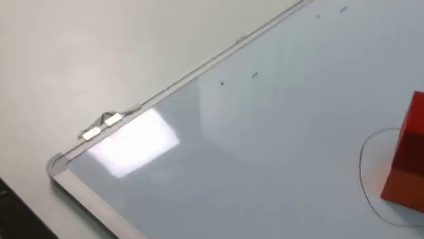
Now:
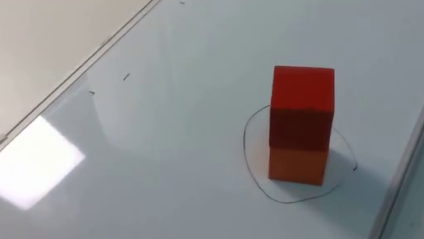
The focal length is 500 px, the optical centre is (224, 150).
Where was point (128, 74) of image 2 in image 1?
[257, 73]
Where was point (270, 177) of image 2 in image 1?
[382, 197]
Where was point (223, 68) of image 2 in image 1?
[350, 84]
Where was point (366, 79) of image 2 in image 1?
out of view
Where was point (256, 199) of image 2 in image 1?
[364, 214]
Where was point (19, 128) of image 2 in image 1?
[152, 102]
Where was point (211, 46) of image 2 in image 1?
[341, 61]
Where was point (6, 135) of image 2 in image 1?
[140, 106]
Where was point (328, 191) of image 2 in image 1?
out of view
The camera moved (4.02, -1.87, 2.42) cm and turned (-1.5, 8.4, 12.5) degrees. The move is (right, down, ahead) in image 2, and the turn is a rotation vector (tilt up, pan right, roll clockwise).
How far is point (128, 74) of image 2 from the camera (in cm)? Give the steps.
Same point in image 1: (257, 73)
Lens distortion: small
Corrected for the turn = (257, 73) rotated by (1.5, -8.4, -12.5) degrees = (165, 62)
Shift in x = 165 - 128 = 37 px
Pixels from centre = 165 - 224 = -59 px
Depth = (focal length * move right - pixels from centre * move ahead) / shift = (500 * 4.02 - (-59) * 2.42) / 37 = (2010 - (-142.78)) / 37 = 2152.78 / 37 = 58.2 cm
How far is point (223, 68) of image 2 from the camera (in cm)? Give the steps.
Same point in image 1: (350, 84)
Lens distortion: small
Corrected for the turn = (350, 84) rotated by (1.5, -8.4, -12.5) degrees = (257, 55)
Shift in x = 257 - 223 = 34 px
Pixels from centre = 257 - 224 = 33 px
Depth = (focal length * move right - pixels from centre * move ahead) / shift = (500 * 4.02 - 33 * 2.42) / 34 = (2010 - 79.86) / 34 = 1930.14 / 34 = 56.8 cm
